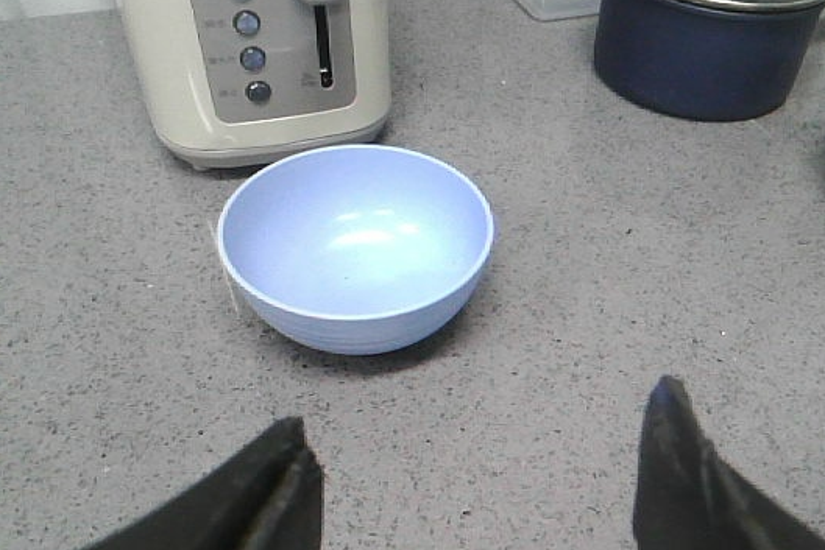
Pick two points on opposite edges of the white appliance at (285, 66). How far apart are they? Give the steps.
True size ≈ 14.4 cm
Endpoints: (136, 66), (389, 66)
Size in pixels = 389 − 136 = 253 px
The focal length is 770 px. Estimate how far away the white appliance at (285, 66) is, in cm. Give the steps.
Distance = focal length × true size ÷ size in pixels = 770 × 14.4 ÷ 253 = 43.8 cm
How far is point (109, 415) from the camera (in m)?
0.36
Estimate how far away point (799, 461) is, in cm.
36.3
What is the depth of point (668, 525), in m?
0.11
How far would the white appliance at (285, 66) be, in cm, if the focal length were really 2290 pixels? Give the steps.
Distance = focal length × true size ÷ size in pixels = 2290 × 14.4 ÷ 253 = 130.3 cm
